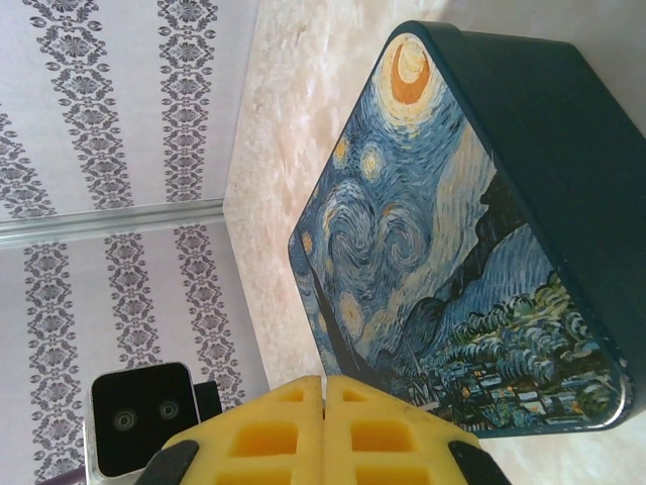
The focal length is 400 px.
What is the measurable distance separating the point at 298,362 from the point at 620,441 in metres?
0.408

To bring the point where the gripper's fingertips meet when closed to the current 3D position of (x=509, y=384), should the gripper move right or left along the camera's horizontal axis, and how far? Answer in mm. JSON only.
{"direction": "right", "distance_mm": 52}

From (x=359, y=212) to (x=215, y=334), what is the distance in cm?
67.8

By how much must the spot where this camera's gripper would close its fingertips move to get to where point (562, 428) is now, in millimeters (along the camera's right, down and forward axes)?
(59, 10, 4)

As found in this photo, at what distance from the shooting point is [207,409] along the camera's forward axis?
0.615ft

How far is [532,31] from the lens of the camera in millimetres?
165

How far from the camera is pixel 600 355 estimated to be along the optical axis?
3.40 inches

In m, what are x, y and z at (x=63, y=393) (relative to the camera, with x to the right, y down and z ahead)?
(-0.437, 0.247, 0.660)

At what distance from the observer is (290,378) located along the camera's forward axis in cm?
57.7

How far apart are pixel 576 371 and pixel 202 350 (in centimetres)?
74.9

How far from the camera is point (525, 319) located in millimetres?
103

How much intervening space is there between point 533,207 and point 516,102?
0.123ft

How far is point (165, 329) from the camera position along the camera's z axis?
75.6 cm

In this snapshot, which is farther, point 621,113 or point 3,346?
point 3,346

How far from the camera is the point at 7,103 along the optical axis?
515 mm

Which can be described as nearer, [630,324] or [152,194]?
[630,324]

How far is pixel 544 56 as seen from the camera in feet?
0.442

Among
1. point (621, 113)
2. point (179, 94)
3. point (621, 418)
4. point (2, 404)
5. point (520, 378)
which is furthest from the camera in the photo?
point (2, 404)

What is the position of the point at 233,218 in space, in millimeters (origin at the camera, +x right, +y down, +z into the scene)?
(-169, -53, 749)

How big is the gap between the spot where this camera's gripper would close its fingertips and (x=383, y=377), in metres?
0.089

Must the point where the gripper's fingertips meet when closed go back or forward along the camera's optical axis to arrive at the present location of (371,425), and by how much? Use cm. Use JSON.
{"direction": "back", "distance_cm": 2.2}

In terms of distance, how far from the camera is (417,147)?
13.0 centimetres

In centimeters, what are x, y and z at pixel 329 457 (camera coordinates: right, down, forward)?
(0.1, 3.2, 6.0)

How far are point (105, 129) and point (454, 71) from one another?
0.631 metres

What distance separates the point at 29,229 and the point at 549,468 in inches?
34.12

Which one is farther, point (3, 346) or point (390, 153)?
point (3, 346)

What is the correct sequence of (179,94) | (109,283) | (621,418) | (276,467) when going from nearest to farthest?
(276,467)
(621,418)
(179,94)
(109,283)
